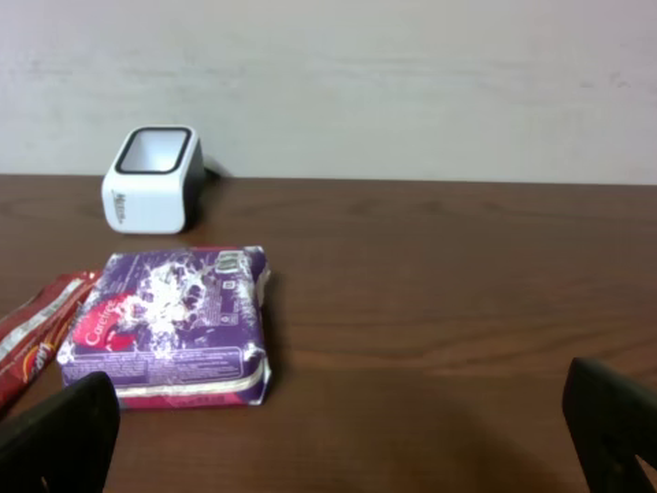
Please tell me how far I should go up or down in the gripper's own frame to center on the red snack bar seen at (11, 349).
Down by 12.0 cm
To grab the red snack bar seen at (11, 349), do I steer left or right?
left
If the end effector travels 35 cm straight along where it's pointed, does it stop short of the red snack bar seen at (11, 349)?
No
